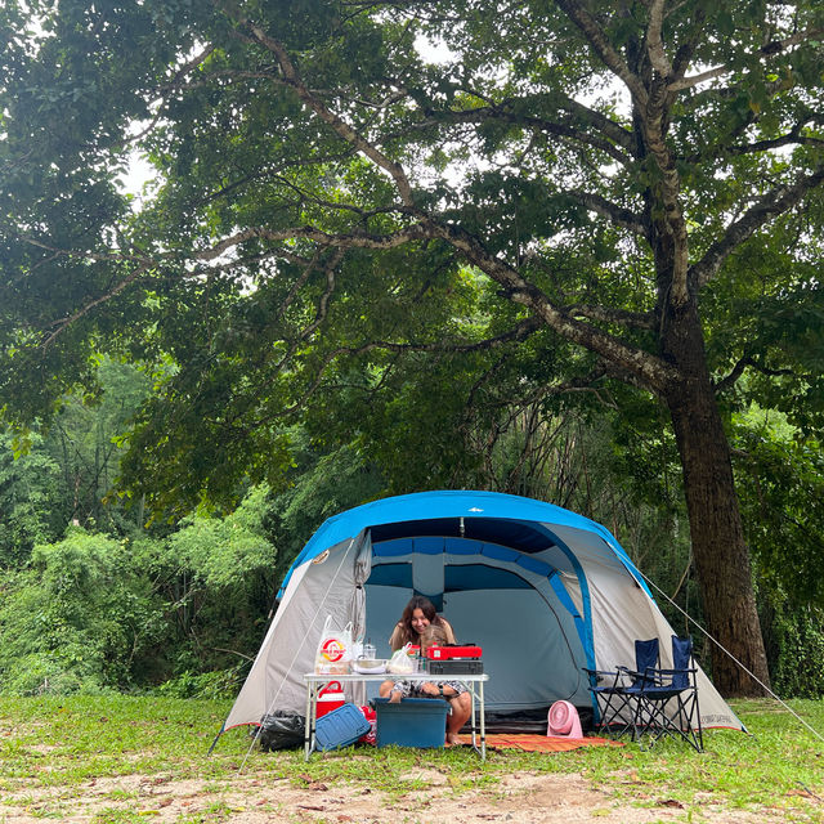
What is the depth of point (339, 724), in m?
4.746
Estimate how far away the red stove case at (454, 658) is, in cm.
460.9
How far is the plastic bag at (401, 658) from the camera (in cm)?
473.4
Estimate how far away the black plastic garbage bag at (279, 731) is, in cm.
485.9
